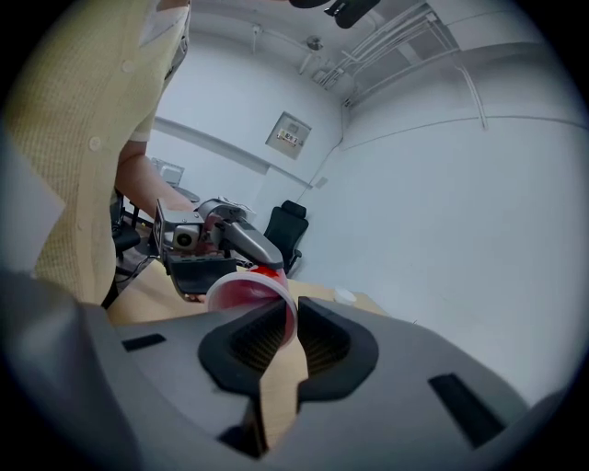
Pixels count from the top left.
Operator: Which is further into the scene, the spot at pixel (213, 291) or the spot at pixel (322, 260)? Reply in plain English.
Robot: I'd go with the spot at pixel (322, 260).
Operator: Which is further into the scene, the spot at pixel (267, 260) or the spot at pixel (202, 176)? Reply in plain English.
Robot: I'd go with the spot at pixel (202, 176).
Operator: Which is further into the scene, the spot at pixel (274, 154) or the spot at pixel (369, 146)? Reply in plain English.
Robot: I'd go with the spot at pixel (274, 154).
